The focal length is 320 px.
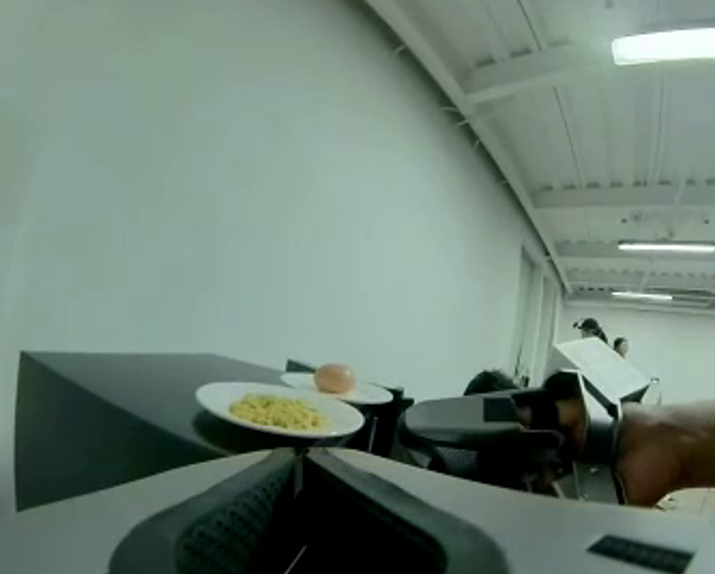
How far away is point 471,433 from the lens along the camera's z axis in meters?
0.187

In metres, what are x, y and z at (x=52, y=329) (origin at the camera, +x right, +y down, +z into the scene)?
(-0.659, 0.095, 0.515)

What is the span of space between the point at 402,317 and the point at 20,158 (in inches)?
61.34

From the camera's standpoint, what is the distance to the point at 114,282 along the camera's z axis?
0.631 metres

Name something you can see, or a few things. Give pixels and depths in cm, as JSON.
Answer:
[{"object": "pale orange egg-like food", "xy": [336, 381], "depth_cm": 41.7}]

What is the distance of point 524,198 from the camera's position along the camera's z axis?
3.048 metres

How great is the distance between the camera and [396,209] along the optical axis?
5.079ft

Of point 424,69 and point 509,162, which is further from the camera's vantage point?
point 509,162

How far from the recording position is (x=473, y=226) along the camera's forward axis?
2.237 meters

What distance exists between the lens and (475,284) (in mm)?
2290

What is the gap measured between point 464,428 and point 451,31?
7.800 feet

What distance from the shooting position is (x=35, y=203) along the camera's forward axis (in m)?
0.467

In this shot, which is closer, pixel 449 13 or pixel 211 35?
pixel 211 35

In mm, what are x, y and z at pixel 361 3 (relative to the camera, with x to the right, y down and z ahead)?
(79, -1392, 1321)

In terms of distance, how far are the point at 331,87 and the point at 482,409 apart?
1.338 metres

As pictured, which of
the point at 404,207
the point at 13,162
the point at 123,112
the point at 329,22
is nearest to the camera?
the point at 13,162

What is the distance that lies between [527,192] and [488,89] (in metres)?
1.430

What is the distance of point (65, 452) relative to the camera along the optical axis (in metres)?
0.210
